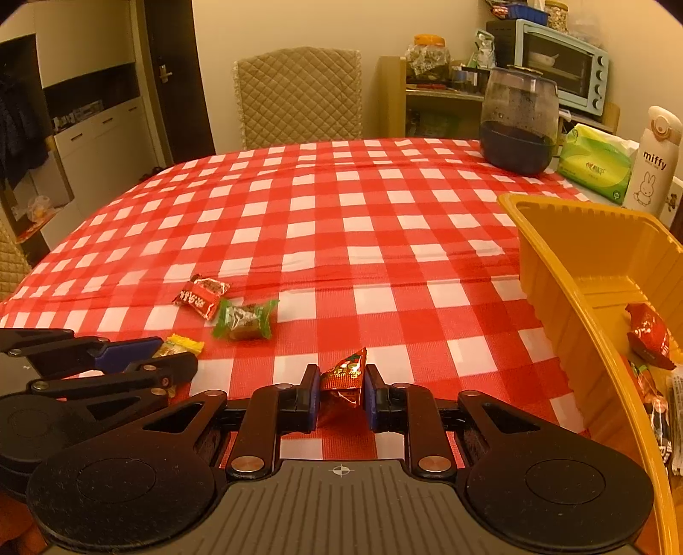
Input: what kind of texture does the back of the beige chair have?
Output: it's got a quilted diamond pattern.
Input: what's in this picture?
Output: a black gripper is holding a small shiny wrapped candy over a checkered tablecloth, with a few more wrapped candies nearby and a yellow-orange bin on the right.
Input: Next: the surface at x=547, y=91 or the orange tray at x=554, y=264, which is closer to the camera?
Output: the orange tray at x=554, y=264
